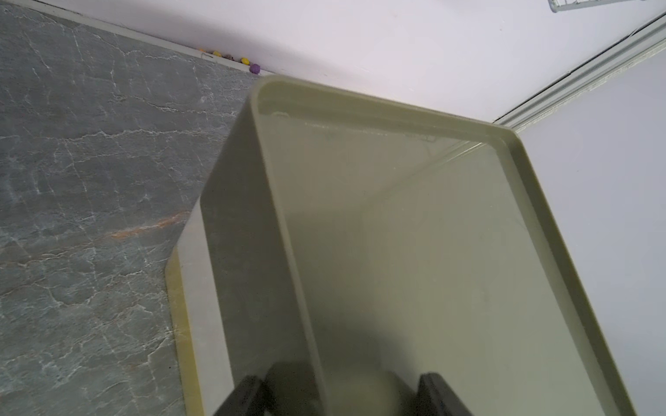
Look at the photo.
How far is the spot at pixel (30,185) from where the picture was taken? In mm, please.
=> around 218 millimetres
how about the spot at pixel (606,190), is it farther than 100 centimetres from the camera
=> no
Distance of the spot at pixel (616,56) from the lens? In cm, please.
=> around 56.3 centimetres
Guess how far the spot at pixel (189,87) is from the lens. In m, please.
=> around 0.321 metres
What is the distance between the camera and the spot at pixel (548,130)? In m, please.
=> around 0.651 metres
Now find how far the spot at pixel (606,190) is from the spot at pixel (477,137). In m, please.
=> around 0.603 metres
